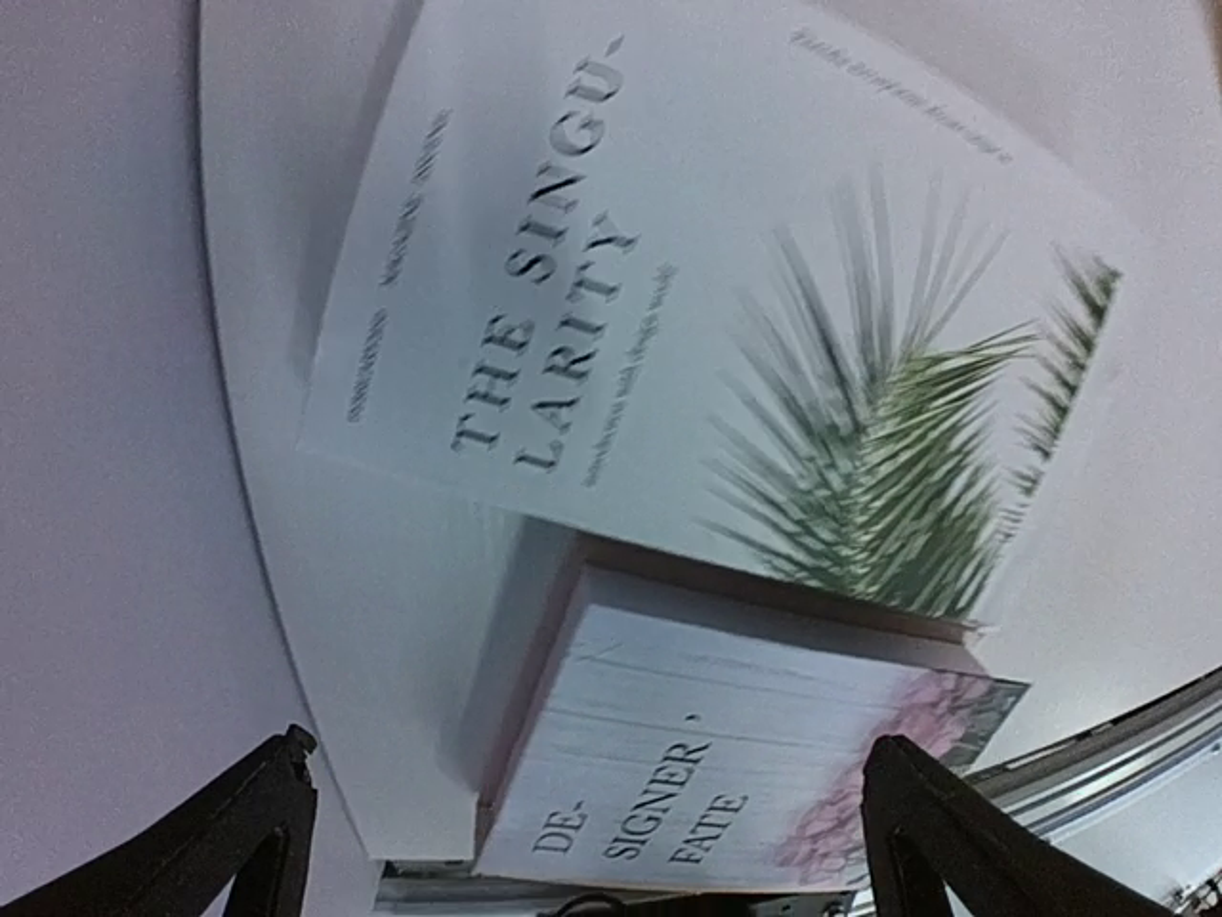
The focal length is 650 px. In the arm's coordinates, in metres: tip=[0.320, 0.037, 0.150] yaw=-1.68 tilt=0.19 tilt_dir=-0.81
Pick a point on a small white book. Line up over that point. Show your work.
Small white book: at (697, 711)
Going straight down, the gripper lands at: (549, 514)
Gap right in the image ≈ 0.051 m
Gap up in the image ≈ -0.079 m
Image right, in the arm's axes = (cos(yaw), sin(yaw)) = (cos(-1.68), sin(-1.68)) = (-0.109, -0.994)
Image up, in the arm's axes = (-sin(yaw), cos(yaw)) = (0.994, -0.109)
Move = gap right × image right + gap up × image up = 0.051 × (-0.109, -0.994) + (-0.079) × (0.994, -0.109) = (-0.084, -0.042) m
Goal = tip + move = (0.320, 0.037) + (-0.084, -0.042) = (0.236, -0.005) m
Distance to move = √((-0.084)² + (-0.042)²) = 0.094 m
Lined up already (within 0.02 m)? 0.094 ≥ 0.02, so no
